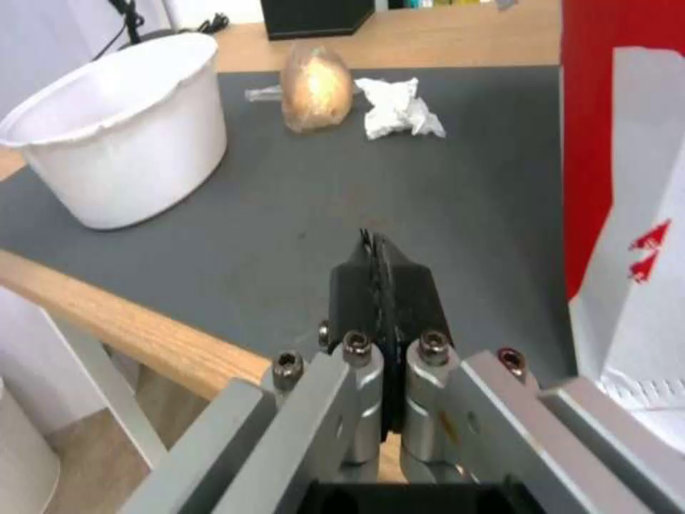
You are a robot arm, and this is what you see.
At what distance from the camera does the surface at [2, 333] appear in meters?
around 0.976 meters

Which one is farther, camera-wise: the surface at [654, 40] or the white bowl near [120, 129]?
the white bowl near [120, 129]

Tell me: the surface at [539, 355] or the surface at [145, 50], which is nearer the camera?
the surface at [539, 355]

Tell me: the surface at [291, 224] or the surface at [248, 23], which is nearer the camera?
the surface at [291, 224]

